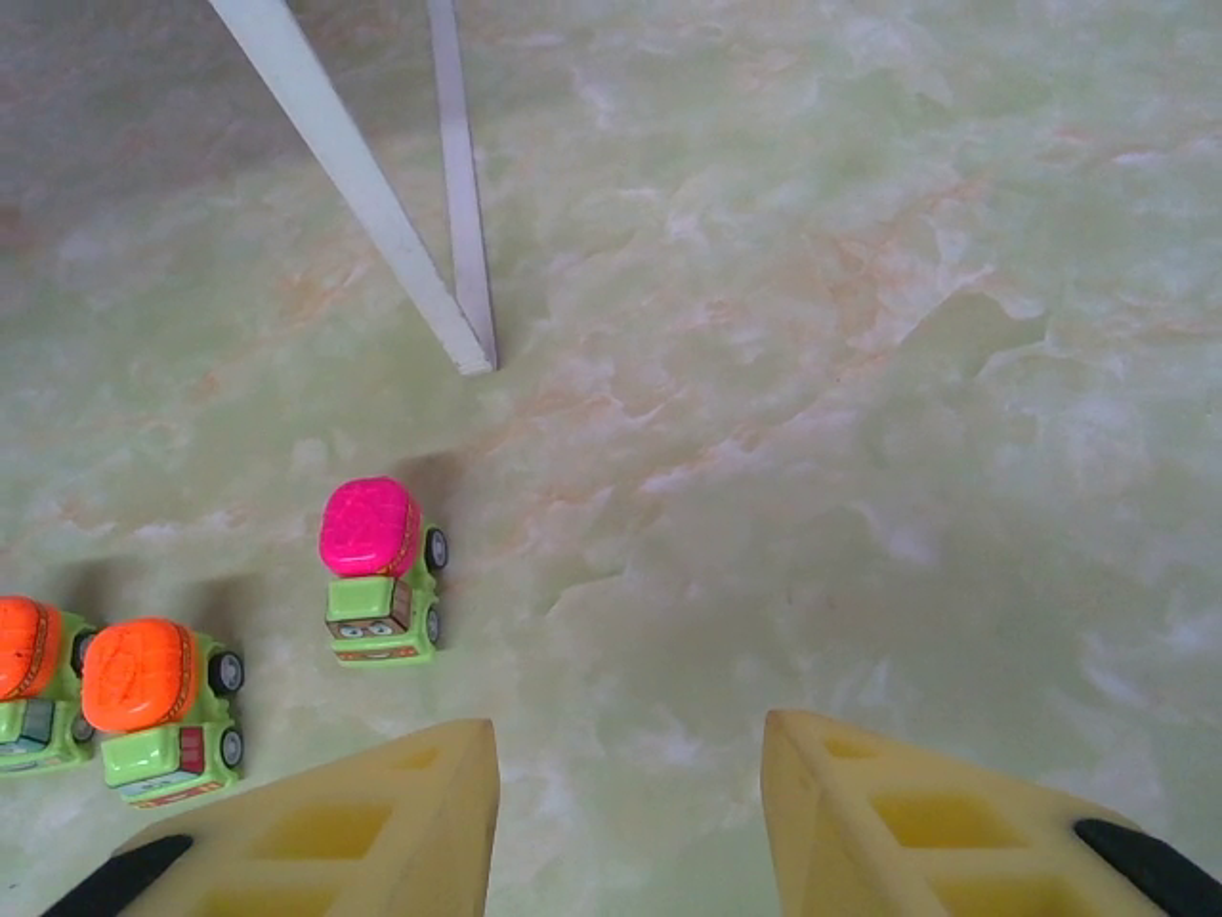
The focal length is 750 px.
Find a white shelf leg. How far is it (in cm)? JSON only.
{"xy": [264, 27], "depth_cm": 13.6}
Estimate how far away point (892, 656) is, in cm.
20.9
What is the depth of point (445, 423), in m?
0.26
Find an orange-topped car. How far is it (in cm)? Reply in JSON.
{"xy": [163, 679], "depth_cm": 20.0}
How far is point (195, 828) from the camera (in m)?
0.07
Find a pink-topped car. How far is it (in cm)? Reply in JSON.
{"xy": [379, 545], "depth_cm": 20.7}
